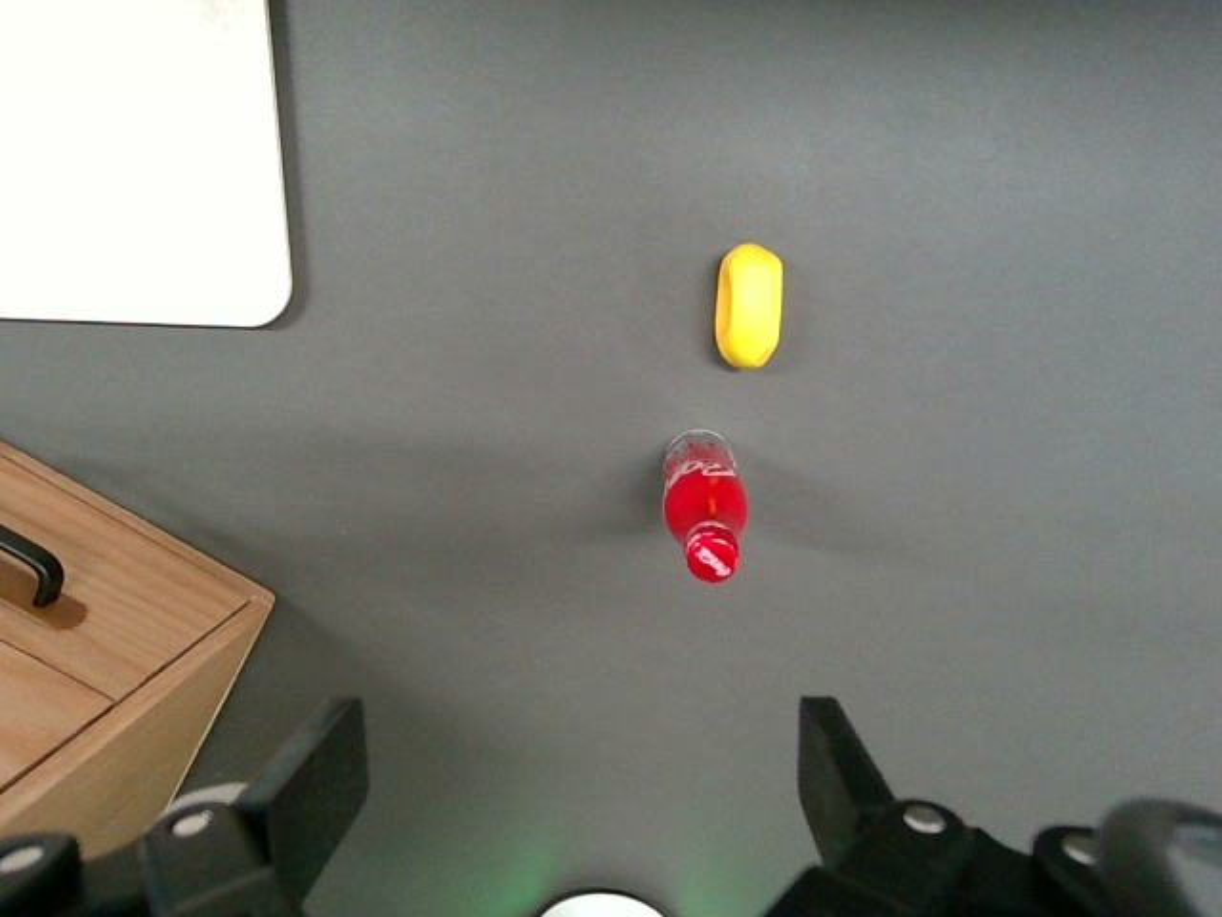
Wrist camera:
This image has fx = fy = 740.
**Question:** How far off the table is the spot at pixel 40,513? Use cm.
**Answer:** 5.2 centimetres.

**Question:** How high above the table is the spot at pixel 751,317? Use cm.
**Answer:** 4.7 centimetres.

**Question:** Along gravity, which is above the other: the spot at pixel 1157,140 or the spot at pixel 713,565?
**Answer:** The spot at pixel 713,565.

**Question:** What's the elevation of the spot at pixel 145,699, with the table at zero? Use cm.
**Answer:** 15.6 centimetres.

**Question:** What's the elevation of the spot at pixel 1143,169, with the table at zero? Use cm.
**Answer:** 0.0 centimetres.

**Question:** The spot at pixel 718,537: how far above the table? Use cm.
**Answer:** 18.0 centimetres.

